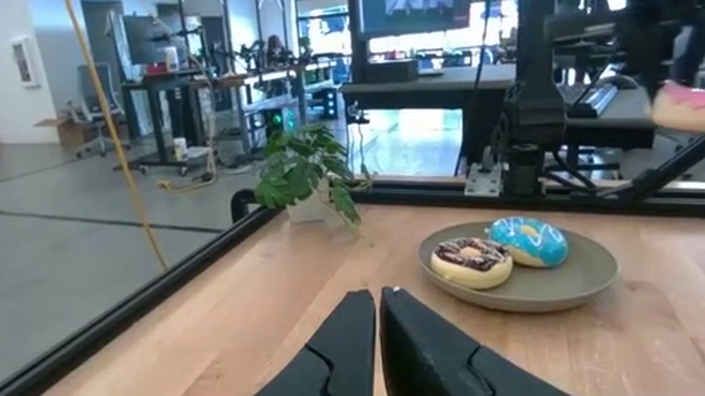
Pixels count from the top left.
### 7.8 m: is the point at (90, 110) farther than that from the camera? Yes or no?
No

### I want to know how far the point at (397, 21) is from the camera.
Roughly 1.28 m

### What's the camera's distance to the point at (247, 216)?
Roughly 0.70 m

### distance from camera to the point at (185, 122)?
Roughly 3.81 m

